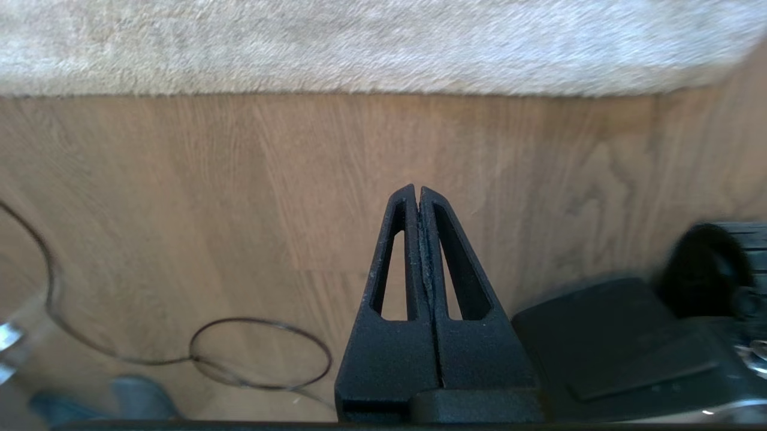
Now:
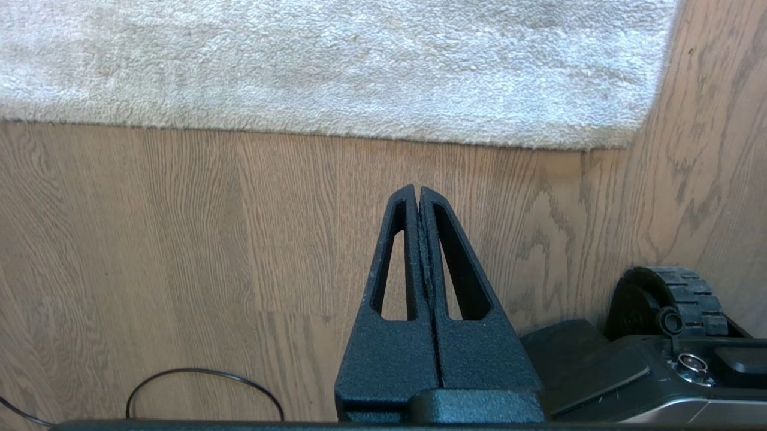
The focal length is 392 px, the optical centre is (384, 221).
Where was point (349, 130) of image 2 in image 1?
[373, 86]
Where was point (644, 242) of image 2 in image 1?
[721, 193]
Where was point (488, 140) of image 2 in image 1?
[539, 90]
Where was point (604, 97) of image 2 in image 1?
[697, 26]
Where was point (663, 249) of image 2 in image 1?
[745, 200]
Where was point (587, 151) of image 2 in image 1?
[663, 94]
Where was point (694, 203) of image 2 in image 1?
out of view
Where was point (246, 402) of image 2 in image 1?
[294, 345]
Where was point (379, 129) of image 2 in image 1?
[408, 83]
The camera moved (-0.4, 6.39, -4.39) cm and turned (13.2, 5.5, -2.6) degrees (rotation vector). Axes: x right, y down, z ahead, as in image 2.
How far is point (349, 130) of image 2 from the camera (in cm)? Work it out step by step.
In image 1: (373, 86)
Lens distortion: small
Without the rotation = (373, 86) rotated by (-13.2, -5.5, 2.6) degrees = (340, 179)
Disparity in y = 179 - 130 = 49 px
Pixels from centre = 179 - 221 = -42 px
Depth = (focal length * move down - pixels from centre * move ahead) / disparity = (392 * 6.39 - (-42) * (-4.39)) / 49 = (2504.88 - 184.38) / 49 = 2320.5 / 49 = 47.4 cm
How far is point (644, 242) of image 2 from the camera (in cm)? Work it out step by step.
In image 1: (721, 193)
Lens distortion: small
Without the rotation = (721, 193) rotated by (-13.2, -5.5, 2.6) degrees = (663, 296)
Disparity in y = 296 - 242 = 54 px
Pixels from centre = 296 - 221 = 75 px
Depth = (focal length * move down - pixels from centre * move ahead) / disparity = (392 * 6.39 - 75 * (-4.39)) / 54 = (2504.88 - (-329.25)) / 54 = 2834.13 / 54 = 52.5 cm
